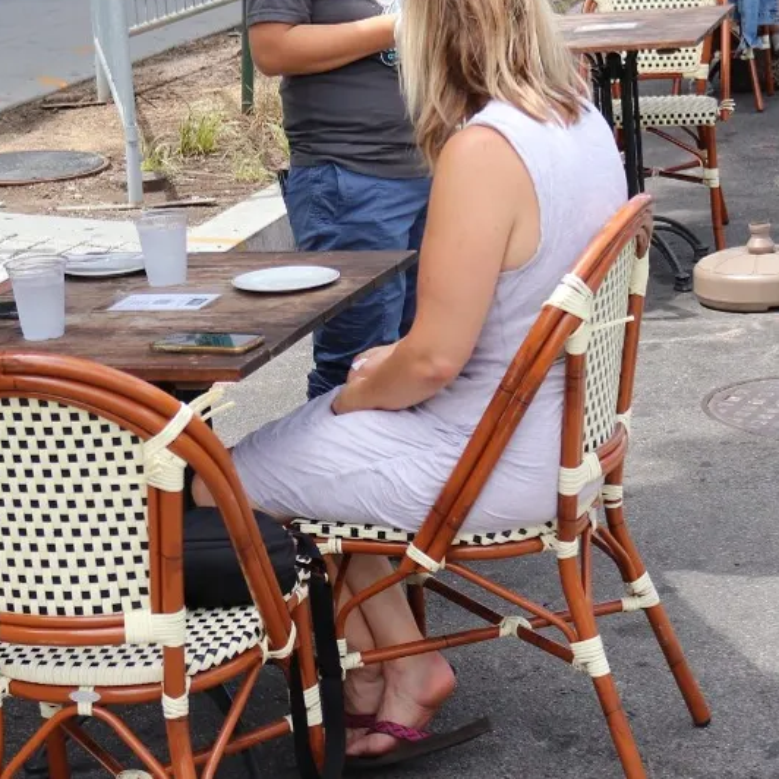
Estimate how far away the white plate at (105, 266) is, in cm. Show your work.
Endpoints: (64, 266), (143, 263)
True span ≈ 17.0 cm
Span in the image = √((143 − 64)² + (266 − 263)²) = 79 px
Focal length ≈ 2020 px
Depth = focal length × true span / span in the image = 2020 × 17.0 / 79 = 434.7 cm
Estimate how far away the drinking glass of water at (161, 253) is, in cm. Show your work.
Endpoints: (160, 209), (167, 286)
True span ≈ 15.9 cm
Span in the image = √((167 − 160)² + (286 − 209)²) = 77 px
Depth = focal length × true span / span in the image = 2020 × 15.9 / 77 = 417.1 cm
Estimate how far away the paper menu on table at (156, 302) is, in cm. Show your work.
Endpoints: (115, 302), (212, 302)
True span ≈ 19.0 cm
Span in the image = 212 − 115 = 97 px
Depth = focal length × true span / span in the image = 2020 × 19.0 / 97 = 395.7 cm
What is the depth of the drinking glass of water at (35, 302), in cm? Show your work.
Endpoints: (35, 253), (37, 341)
True span ≈ 16.1 cm
Span in the image = √((37 − 35)² + (341 − 253)²) = 88 px
Depth = focal length × true span / span in the image = 2020 × 16.1 / 88 = 369.6 cm
